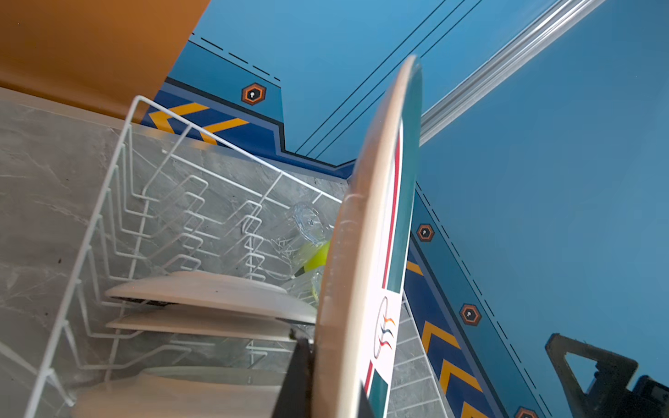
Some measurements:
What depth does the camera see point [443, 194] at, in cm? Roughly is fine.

Depth: 79 cm.

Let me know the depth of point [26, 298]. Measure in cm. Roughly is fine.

About 27 cm from the camera.

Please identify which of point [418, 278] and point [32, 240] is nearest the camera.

Point [32, 240] is nearer.

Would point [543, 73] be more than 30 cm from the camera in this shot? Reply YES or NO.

YES

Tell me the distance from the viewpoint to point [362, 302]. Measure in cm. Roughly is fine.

It's 7 cm away.

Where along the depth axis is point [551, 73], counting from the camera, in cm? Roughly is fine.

66 cm from the camera.

